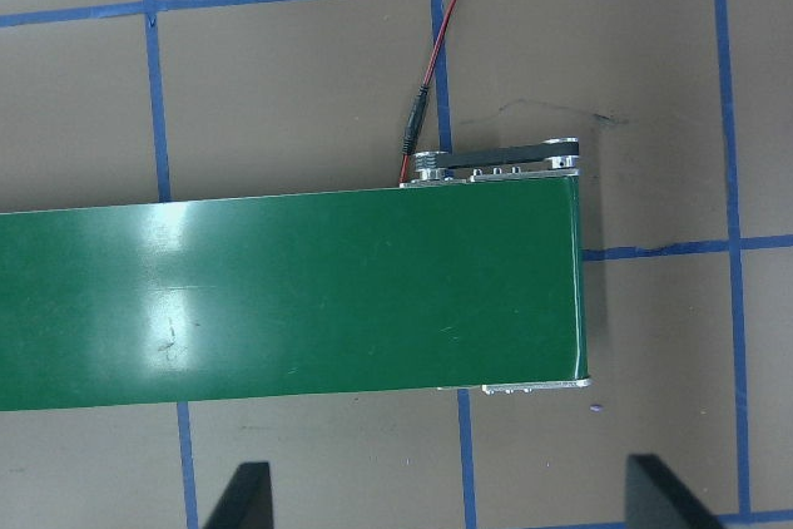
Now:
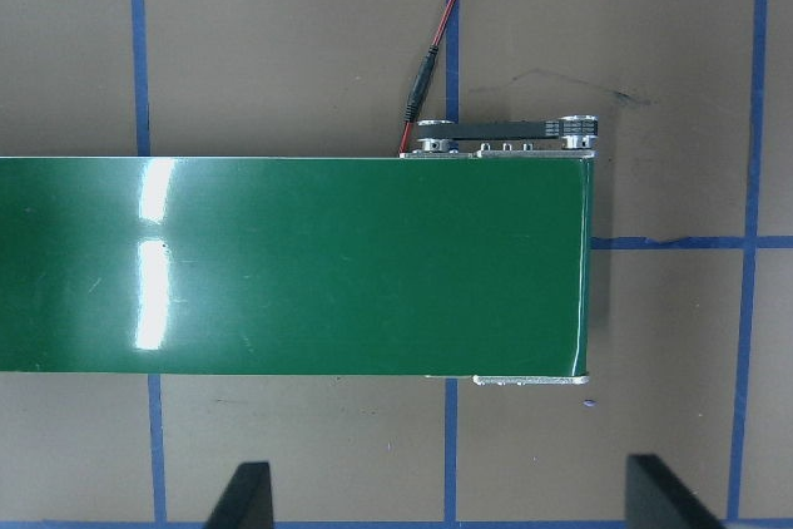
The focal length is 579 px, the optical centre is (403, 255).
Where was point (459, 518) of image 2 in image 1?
[479, 528]
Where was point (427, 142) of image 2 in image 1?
[424, 172]
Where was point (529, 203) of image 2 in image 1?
[521, 221]
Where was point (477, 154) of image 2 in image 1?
[471, 180]
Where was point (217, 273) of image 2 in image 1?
[238, 305]
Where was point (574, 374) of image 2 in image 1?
[577, 377]
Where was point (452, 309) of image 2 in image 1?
[458, 323]
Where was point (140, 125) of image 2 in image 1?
[161, 175]
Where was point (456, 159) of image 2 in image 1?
[451, 185]
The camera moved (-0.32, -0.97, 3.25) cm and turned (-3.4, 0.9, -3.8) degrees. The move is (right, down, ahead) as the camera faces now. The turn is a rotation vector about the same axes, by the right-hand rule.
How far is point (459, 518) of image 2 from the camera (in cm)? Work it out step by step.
Match in image 1: (479, 528)
Lens distortion: small
Corrected for the turn = (479, 528) rotated by (3.4, -0.9, 3.8) degrees = (451, 491)
Disparity in y = 491 − 518 = -27 px
Pixels from centre = 491 − 255 = 236 px
Depth = (focal length × move down − pixels from centre × move ahead) ÷ disparity = (579 × (-0.97) − 236 × 3.25) ÷ (-27) = (-561.63 − 767) ÷ (-27) = -1328.63 ÷ (-27) = 49.2 cm
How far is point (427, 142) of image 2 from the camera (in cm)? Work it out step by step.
Match in image 1: (424, 172)
Lens distortion: small
Corrected for the turn = (424, 172) rotated by (3.4, -0.9, 3.8) degrees = (422, 138)
Disparity in x = 422 − 427 = -5 px, too small to triangulate
Estimated depth ≈ 41.8 cm
